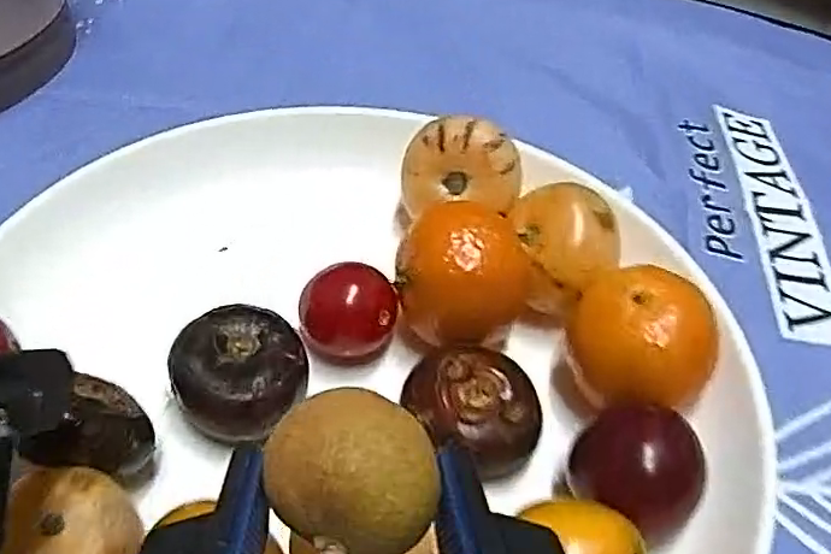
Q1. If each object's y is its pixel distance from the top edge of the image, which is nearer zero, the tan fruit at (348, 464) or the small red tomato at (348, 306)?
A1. the small red tomato

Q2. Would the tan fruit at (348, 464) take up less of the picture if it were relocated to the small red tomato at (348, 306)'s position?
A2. yes

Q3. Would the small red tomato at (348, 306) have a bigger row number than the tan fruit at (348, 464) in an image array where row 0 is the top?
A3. no

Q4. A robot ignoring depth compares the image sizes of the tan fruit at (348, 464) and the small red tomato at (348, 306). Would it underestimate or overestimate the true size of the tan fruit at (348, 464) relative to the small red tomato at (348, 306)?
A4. overestimate

